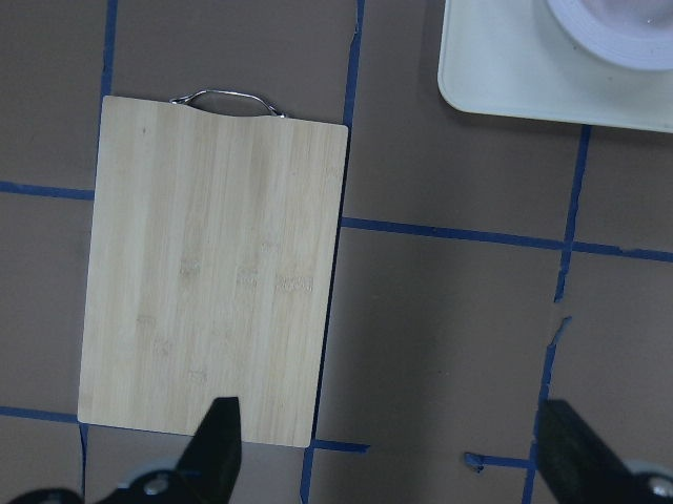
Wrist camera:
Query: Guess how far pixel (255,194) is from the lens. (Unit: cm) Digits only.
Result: 49.0
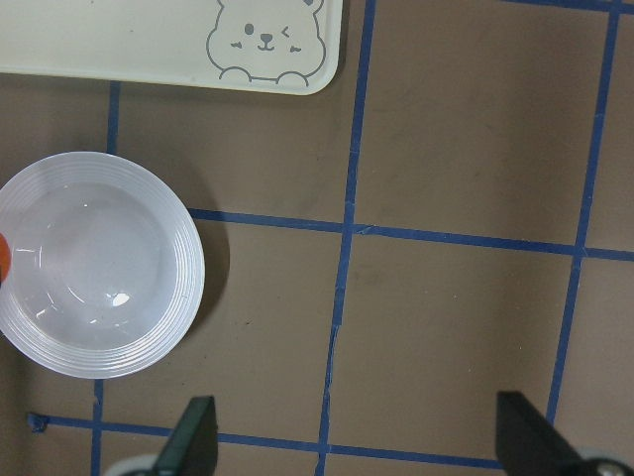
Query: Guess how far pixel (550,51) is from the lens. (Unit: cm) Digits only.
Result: 45.0
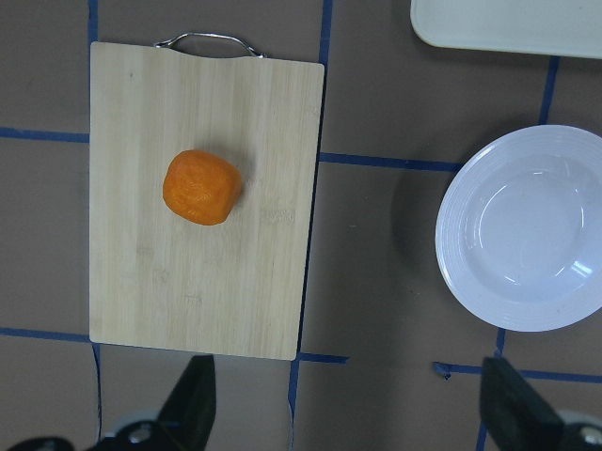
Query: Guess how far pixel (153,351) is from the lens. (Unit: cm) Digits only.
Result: 52.7
